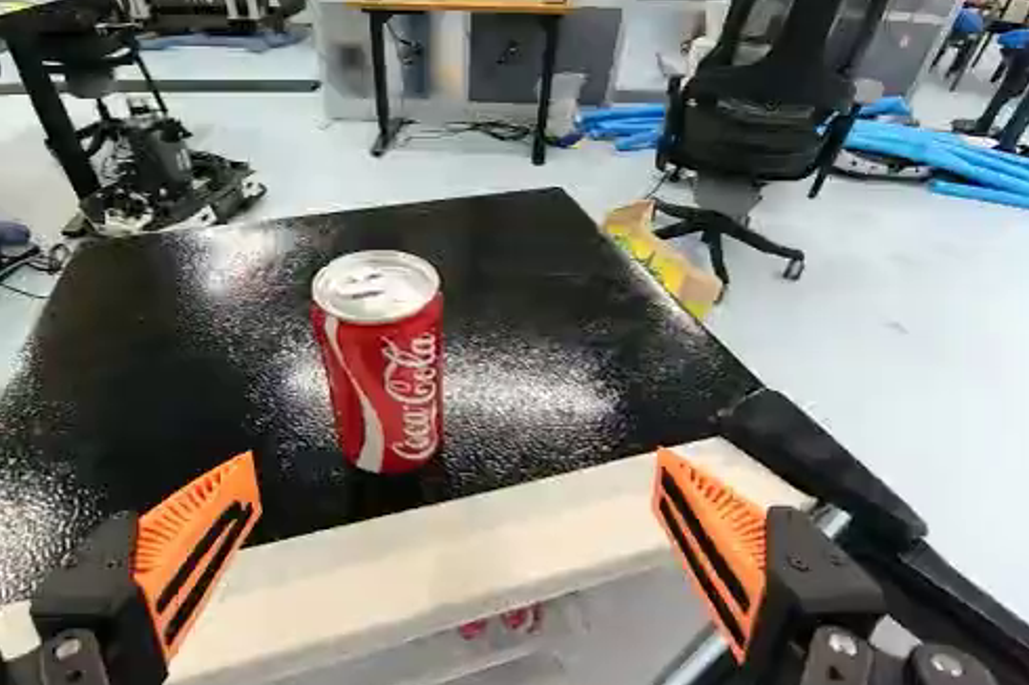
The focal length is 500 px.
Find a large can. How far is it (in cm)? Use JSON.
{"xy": [376, 312], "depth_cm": 20.1}
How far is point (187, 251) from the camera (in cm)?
43.1
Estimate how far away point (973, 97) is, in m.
3.764
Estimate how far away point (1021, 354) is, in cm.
156.0
